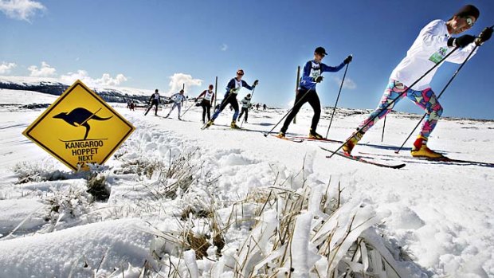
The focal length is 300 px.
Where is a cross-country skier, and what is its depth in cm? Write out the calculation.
Location: (417, 67)
Endpoints: (349, 153), (470, 5)
Apparent size = √((470 − 349)² + (153 − 5)²) = 191 px
True size ≈ 181.7 cm
Depth = focal length × true size / apparent size = 300 × 181.7 / 191 = 285.4 cm
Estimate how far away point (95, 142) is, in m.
2.337
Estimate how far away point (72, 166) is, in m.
2.210
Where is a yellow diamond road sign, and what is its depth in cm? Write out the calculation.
Location: (80, 128)
Endpoints: (27, 127), (134, 129)
Apparent size = √((134 − 27)² + (129 − 127)²) = 107 px
True size ≈ 82.9 cm
Depth = focal length × true size / apparent size = 300 × 82.9 / 107 = 232.4 cm
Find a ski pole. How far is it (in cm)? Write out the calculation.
Location: (398, 97)
Endpoints: (328, 156), (457, 46)
Apparent size = √((457 − 328)² + (156 − 46)²) = 170 px
True size ≈ 152.6 cm
Depth = focal length × true size / apparent size = 300 × 152.6 / 170 = 269.3 cm
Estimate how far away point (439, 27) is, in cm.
265.8
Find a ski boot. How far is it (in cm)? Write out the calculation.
Location: (423, 149)
Endpoints: (413, 143), (440, 158)
Apparent size = √((440 − 413)² + (158 − 143)²) = 31 px
True size ≈ 31.5 cm
Depth = focal length × true size / apparent size = 300 × 31.5 / 31 = 304.8 cm
